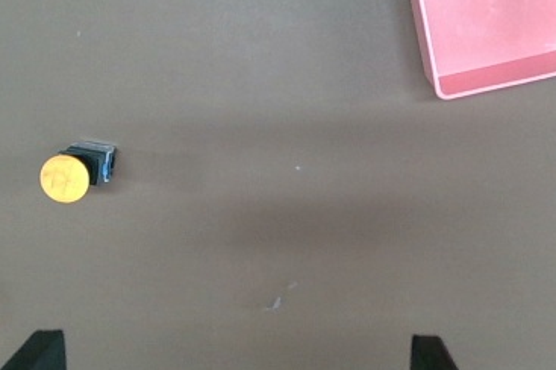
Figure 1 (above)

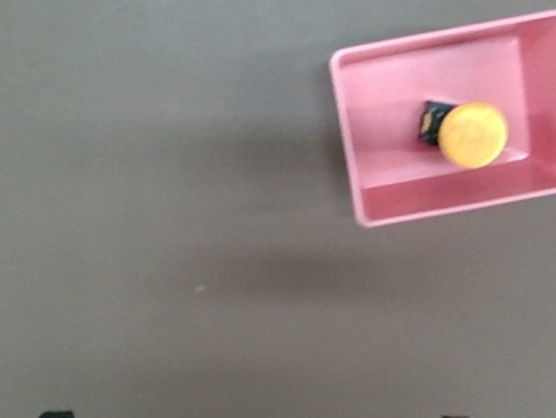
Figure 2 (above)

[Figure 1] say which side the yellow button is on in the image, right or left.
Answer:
left
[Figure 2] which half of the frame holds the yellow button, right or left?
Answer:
right
